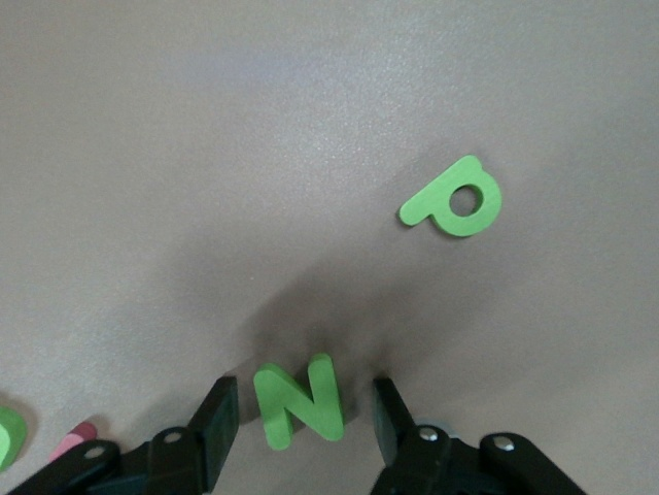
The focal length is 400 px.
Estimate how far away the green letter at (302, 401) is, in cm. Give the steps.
Actual size ≈ 2.9 cm
Endpoints: (260, 409), (337, 395)
Size in the image = √((337 − 260)² + (409 − 395)²) = 78 px
Distance = focal length × actual size / size in the image = 400 × 2.9 / 78 = 14.9 cm
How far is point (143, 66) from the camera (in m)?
0.139
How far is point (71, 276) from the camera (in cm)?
14.9
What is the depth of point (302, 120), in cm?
14.0
